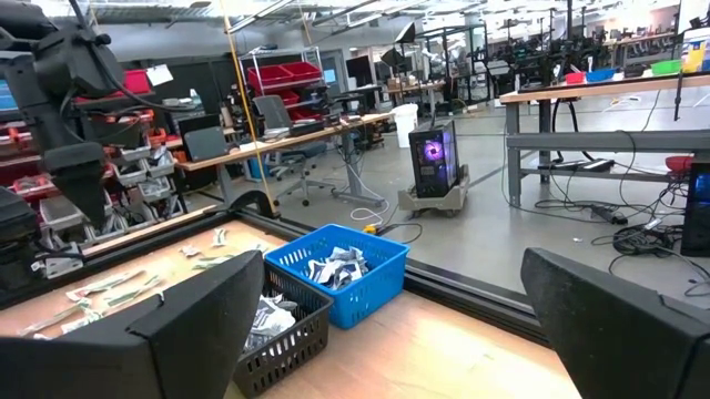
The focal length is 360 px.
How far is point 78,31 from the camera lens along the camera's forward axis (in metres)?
0.411

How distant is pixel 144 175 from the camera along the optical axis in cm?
203.5

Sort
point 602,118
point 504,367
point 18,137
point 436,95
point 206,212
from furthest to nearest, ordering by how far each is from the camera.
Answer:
point 436,95 → point 602,118 → point 18,137 → point 206,212 → point 504,367

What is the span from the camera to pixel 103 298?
0.537 m

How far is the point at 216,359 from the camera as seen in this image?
79mm

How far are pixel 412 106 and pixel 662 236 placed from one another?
236.8 centimetres

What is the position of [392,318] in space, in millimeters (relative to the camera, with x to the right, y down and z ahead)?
(36, 125, 383)

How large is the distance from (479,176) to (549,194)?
700 mm

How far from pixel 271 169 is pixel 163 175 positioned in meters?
1.648

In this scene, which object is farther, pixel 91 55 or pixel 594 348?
pixel 91 55

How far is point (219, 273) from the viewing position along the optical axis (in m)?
0.085

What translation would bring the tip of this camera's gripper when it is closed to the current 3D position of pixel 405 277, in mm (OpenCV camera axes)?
(46, 72, 318)

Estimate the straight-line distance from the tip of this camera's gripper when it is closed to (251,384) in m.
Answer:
0.262

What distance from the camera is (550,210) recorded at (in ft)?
7.925

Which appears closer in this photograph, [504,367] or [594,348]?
[594,348]

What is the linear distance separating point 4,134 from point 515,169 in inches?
123.04

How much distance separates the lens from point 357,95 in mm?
3885

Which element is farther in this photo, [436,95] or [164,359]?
[436,95]

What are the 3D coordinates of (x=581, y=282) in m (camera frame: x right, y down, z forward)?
(0.051, 0.018, 0.081)

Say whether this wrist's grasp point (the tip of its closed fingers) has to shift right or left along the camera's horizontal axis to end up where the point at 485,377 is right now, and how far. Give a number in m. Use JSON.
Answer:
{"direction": "right", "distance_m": 0.093}

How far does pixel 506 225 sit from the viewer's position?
7.527 ft

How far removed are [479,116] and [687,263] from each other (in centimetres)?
326.8

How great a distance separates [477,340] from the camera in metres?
0.332

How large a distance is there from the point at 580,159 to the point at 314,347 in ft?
9.690

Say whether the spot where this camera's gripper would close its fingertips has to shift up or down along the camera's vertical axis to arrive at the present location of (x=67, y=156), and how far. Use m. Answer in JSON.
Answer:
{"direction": "up", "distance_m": 0.068}

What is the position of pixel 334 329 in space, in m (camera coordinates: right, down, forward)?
(-0.025, 0.137, 0.383)

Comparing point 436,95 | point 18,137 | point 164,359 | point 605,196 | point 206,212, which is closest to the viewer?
point 164,359
